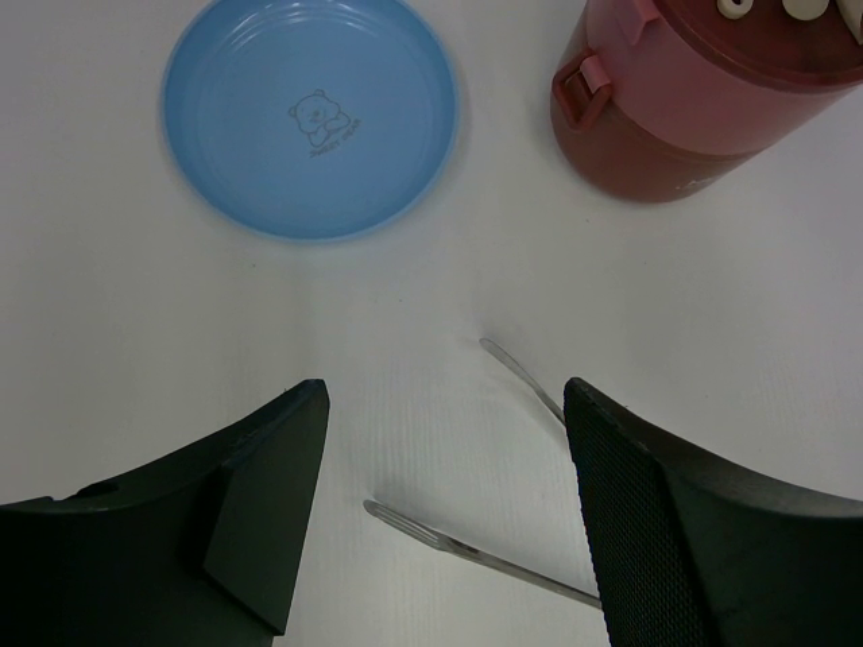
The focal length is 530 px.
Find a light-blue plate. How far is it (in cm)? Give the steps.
Location: (313, 108)
Edge pixels: (165, 119), (457, 119)
Span in pixels = 457 - 165 = 292 px
Actual span ≈ 20.0 cm
Distance = focal length × actual span / span in pixels = 530 × 20.0 / 292 = 36.3 cm
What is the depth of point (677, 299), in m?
0.382
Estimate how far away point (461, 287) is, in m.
0.371
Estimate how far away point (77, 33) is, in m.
0.375
